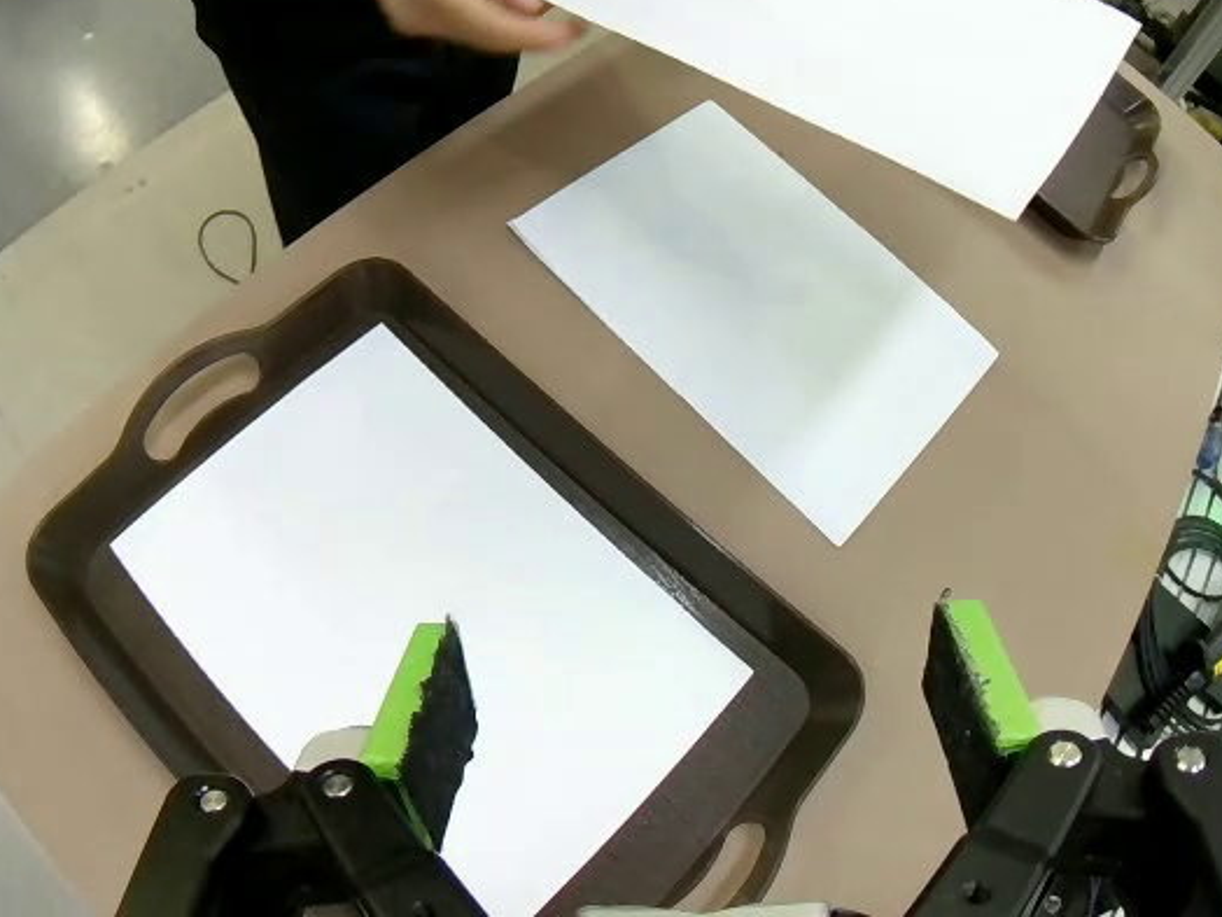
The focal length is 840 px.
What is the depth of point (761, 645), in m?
0.45
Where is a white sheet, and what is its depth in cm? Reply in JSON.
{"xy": [745, 288], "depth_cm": 56.6}
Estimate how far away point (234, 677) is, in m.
0.38
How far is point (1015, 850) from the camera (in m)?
0.07
